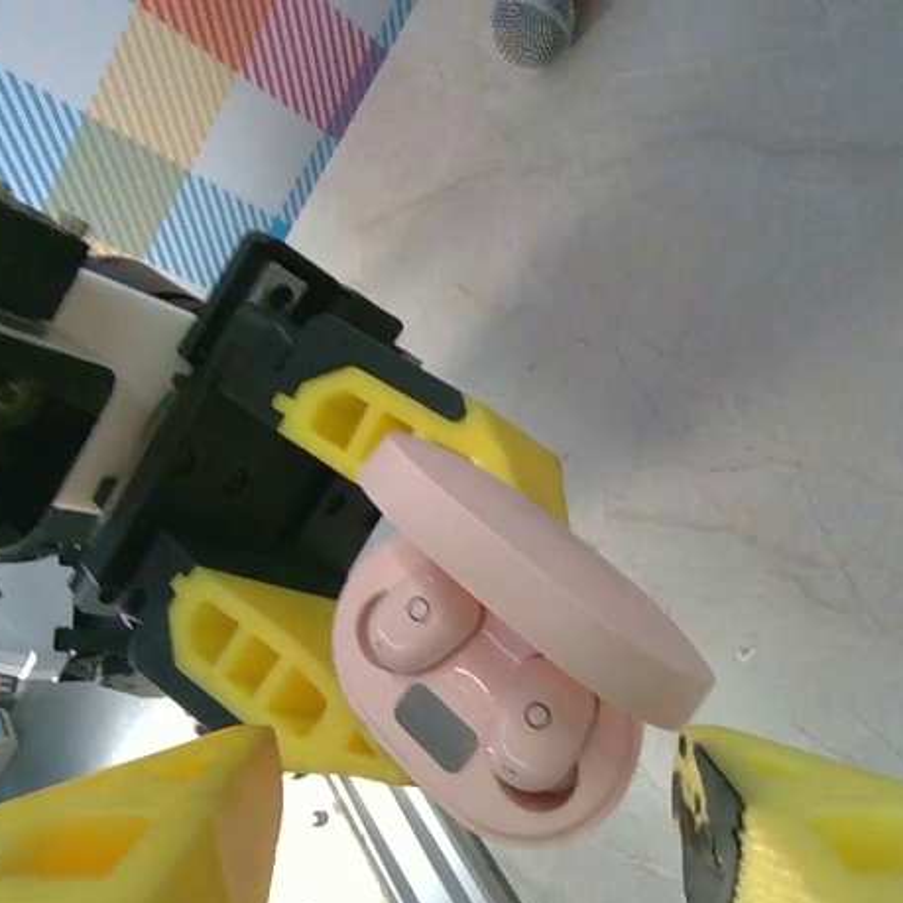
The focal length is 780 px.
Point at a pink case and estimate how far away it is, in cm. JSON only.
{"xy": [555, 599], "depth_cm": 9.3}
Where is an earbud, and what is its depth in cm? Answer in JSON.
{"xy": [423, 618], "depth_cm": 13.0}
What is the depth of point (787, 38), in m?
0.375
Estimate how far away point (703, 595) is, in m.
0.340
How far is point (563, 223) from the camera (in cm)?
44.7
